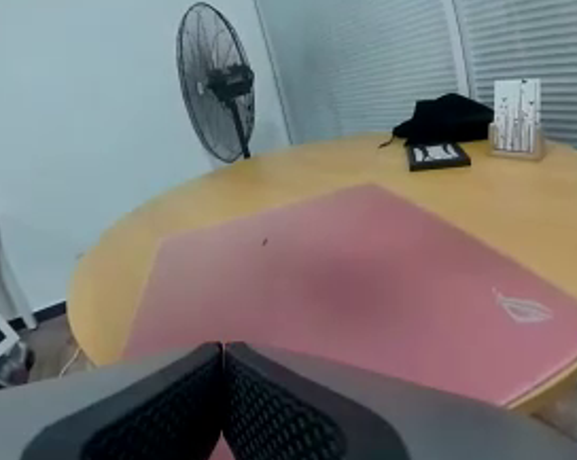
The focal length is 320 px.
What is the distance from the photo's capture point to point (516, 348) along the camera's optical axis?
212 mm

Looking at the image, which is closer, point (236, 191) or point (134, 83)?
point (236, 191)

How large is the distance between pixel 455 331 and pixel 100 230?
5.669 ft

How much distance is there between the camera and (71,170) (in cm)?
138.8

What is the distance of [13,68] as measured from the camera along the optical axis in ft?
3.614

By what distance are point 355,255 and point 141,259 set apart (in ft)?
1.076

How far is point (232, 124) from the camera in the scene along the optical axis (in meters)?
1.467

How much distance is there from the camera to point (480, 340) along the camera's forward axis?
0.229 meters

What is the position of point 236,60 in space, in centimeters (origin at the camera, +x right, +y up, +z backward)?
(-22.8, 79.2, -135.2)

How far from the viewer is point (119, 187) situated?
1.537 metres

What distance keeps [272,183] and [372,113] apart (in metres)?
0.667

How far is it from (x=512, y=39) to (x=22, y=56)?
1972mm

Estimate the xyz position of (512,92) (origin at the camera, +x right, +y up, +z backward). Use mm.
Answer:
(413, 232, -501)

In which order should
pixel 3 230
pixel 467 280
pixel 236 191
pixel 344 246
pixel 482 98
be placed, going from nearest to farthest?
pixel 467 280 → pixel 344 246 → pixel 236 191 → pixel 482 98 → pixel 3 230

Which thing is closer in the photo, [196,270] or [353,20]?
[196,270]

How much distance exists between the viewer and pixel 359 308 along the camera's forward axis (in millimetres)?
295

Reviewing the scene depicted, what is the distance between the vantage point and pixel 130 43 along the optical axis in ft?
4.441

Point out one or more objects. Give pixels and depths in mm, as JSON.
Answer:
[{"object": "standing fan", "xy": [221, 94], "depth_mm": 1355}, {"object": "small upright box", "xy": [520, 117], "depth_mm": 500}]
